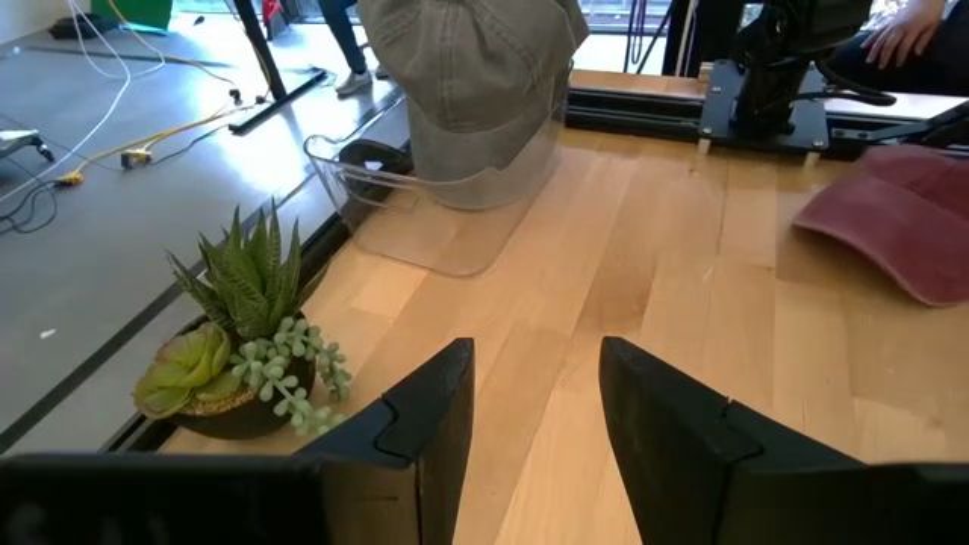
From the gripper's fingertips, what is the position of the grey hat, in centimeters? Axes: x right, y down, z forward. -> [-2.1, -21.7, 32.4]
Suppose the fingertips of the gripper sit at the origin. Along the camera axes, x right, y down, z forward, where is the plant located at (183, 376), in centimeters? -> [-19.1, 4.0, 17.9]
